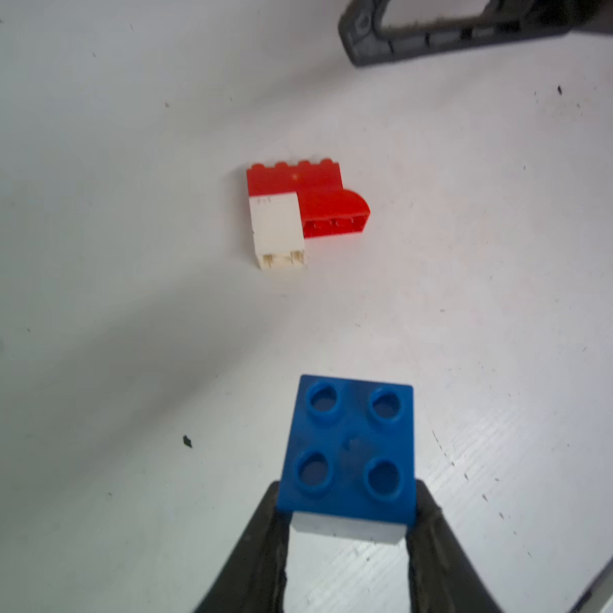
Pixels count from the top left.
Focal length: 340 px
tool-frame up/down offset to the white brick located at (278, 228): 2.8 centimetres up
the blue brick located at (350, 451) distance from fingertips: 1.9 centimetres
required lateral move for the white brick located at (278, 228): Left
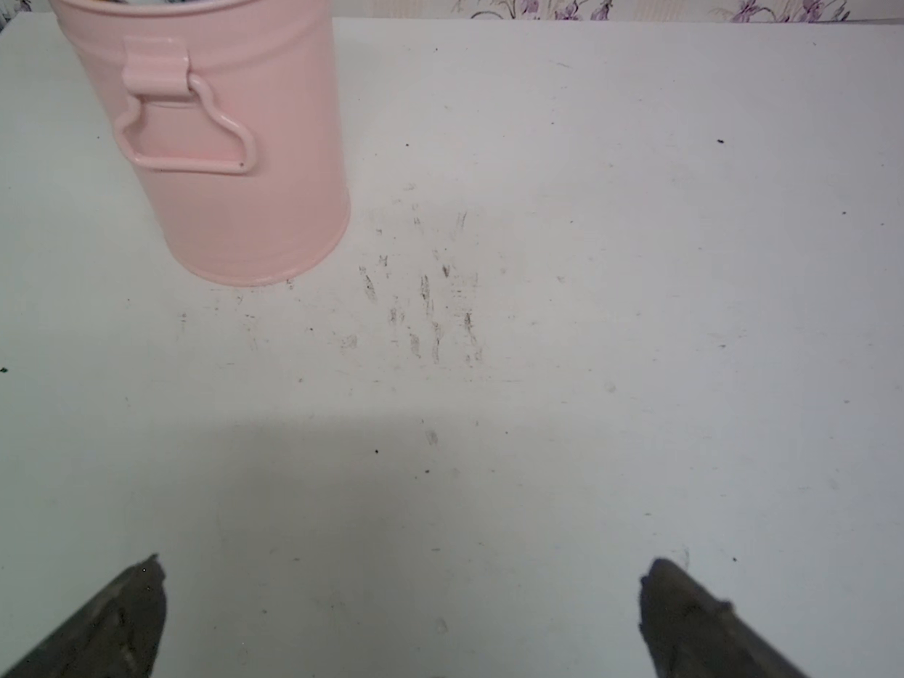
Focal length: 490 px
tool-frame up/down offset to the pink metal cup located at (233, 129): 6.5 centimetres up
required lateral move for the pink metal cup located at (233, 129): Left
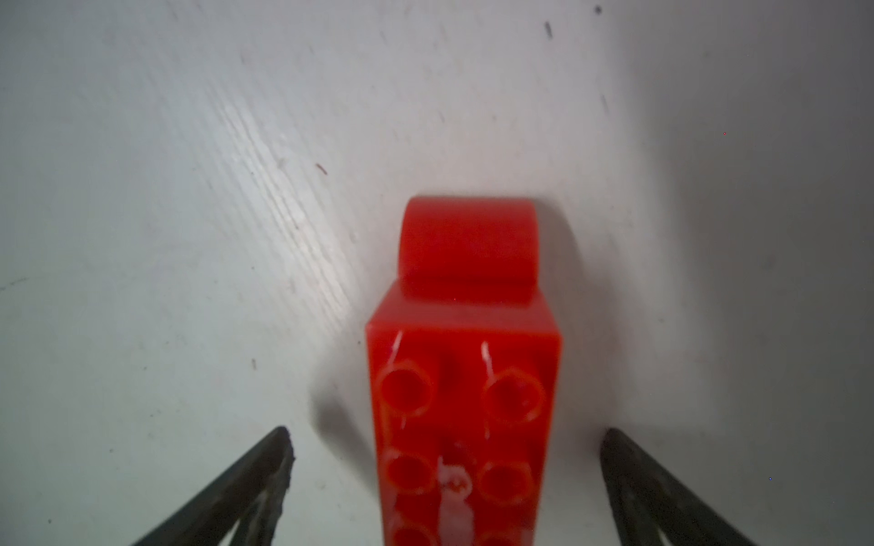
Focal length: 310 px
tool-frame up/down offset to the short rounded red brick located at (469, 246): 6.2 centimetres up
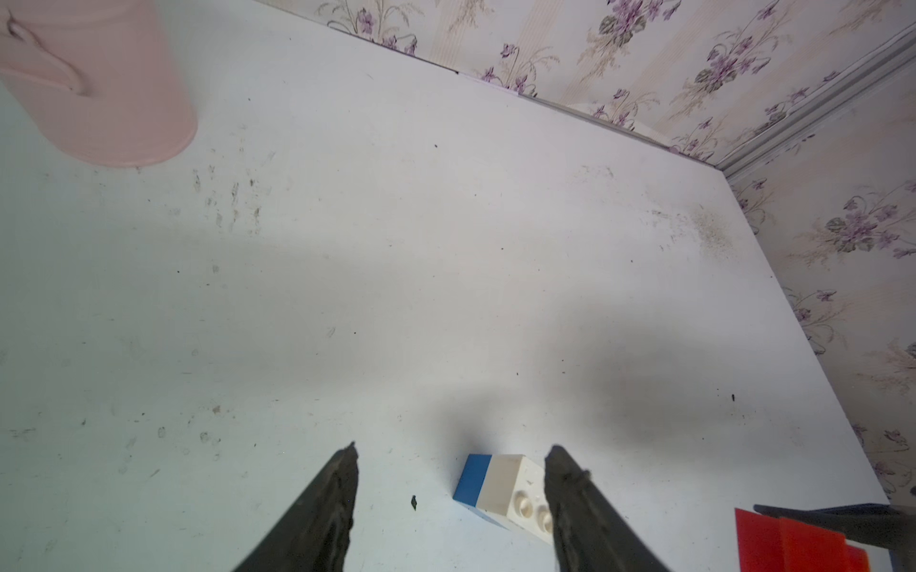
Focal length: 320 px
tool-frame up/down offset to the pink cup located at (99, 89): 9.8 centimetres up
